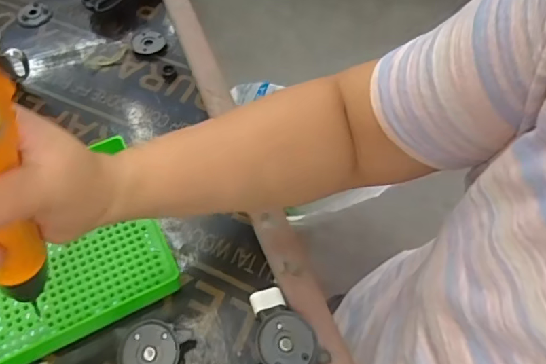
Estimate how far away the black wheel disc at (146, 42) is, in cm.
55.3
